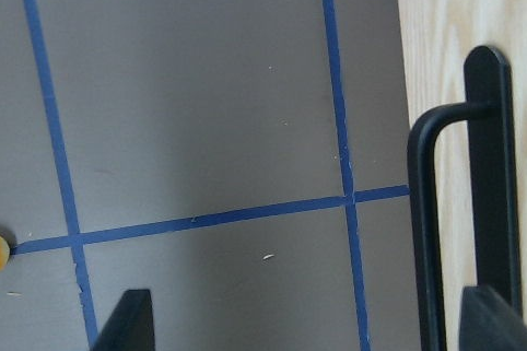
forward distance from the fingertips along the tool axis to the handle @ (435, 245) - 1.5 in
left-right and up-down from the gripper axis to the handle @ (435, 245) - 2.0 in right and 0.2 in up
